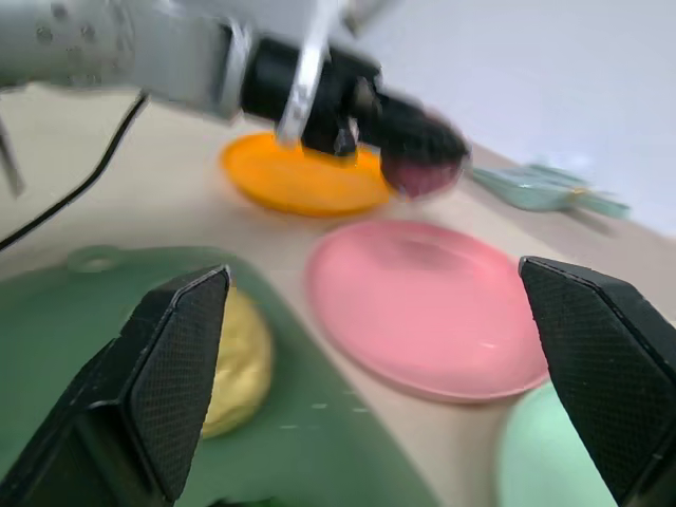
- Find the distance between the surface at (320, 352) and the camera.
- 27 centimeters
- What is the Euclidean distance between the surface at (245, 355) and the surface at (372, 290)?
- 15 centimeters
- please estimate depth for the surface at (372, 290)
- 33 centimeters
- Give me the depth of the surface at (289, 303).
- 30 centimeters
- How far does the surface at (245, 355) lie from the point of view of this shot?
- 19 centimeters
